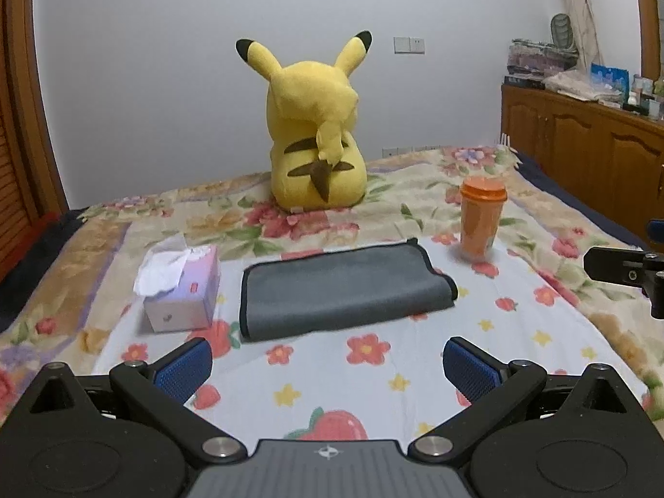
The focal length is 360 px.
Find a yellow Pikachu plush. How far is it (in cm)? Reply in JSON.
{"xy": [317, 163], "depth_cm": 77.7}
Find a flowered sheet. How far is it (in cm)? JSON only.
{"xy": [83, 297], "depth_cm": 56.1}
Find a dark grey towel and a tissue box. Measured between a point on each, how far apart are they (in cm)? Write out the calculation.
Dark grey towel: pixel (376, 284), depth ≈ 53.3 cm
Tissue box: pixel (185, 307), depth ≈ 45.9 cm
Gap in the image plane ≈ 26.7 cm
Depth gap = 53.3 - 45.9 = 7.4 cm
Total distance = sqrt(gap in the image plane^2 + depth gap^2) = sqrt(26.7^2 + 7.4^2) = 27.7 cm
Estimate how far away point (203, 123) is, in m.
1.638
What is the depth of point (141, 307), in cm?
52.1
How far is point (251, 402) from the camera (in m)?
0.369
